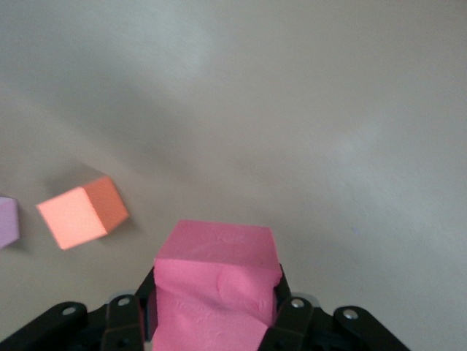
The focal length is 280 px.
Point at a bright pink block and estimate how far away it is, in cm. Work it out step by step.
Position in the image: (217, 272)
Edges: (156, 285), (273, 286)
Apparent size = √((273 − 156)² + (286 − 285)²) = 117 px
Real size ≈ 5.3 cm
Depth = focal length × real size ÷ apparent size = 280 × 5.3 ÷ 117 = 12.7 cm
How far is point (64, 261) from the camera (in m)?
0.407
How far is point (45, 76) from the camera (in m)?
0.345
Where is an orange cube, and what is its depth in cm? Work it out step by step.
Position in the image: (86, 212)
Edges: (72, 188), (95, 238)
Apparent size = √((95 − 72)² + (238 − 188)²) = 55 px
Real size ≈ 6.3 cm
Depth = focal length × real size ÷ apparent size = 280 × 6.3 ÷ 55 = 32.1 cm
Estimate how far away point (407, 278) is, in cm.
39.2
